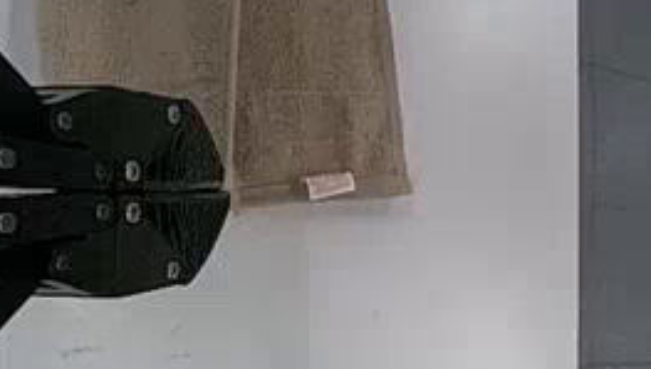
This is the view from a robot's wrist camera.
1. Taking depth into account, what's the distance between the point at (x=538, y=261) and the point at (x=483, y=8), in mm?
188 mm.
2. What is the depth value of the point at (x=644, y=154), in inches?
56.9 in.
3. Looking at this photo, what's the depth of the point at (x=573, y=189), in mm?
383 mm.
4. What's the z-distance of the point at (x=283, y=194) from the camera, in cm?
32.1 cm.
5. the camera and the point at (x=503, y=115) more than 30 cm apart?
Yes.
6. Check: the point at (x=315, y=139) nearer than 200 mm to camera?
No.
